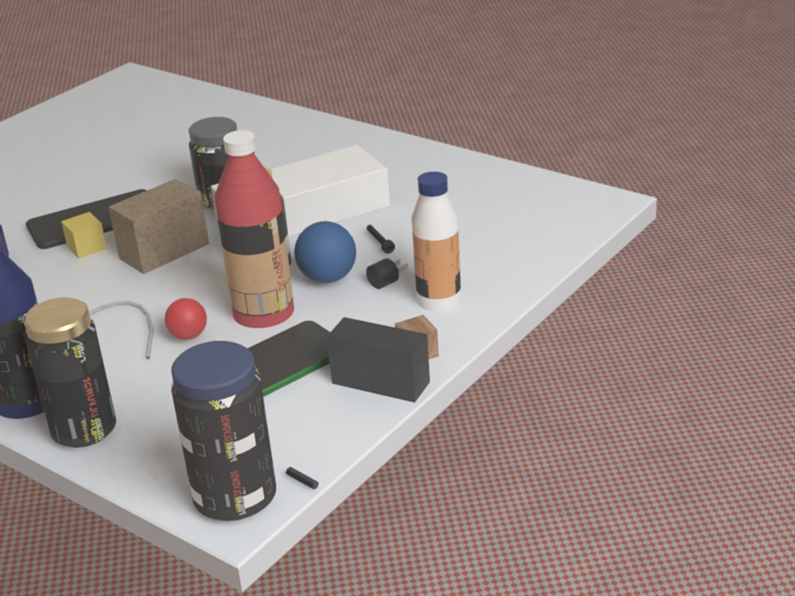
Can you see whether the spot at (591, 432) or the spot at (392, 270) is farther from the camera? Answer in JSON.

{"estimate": "spot at (591, 432)"}

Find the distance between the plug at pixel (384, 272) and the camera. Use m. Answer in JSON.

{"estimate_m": 1.36}

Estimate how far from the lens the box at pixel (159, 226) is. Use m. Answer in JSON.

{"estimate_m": 1.42}

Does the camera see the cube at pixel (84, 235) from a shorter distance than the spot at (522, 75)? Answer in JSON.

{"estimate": true}

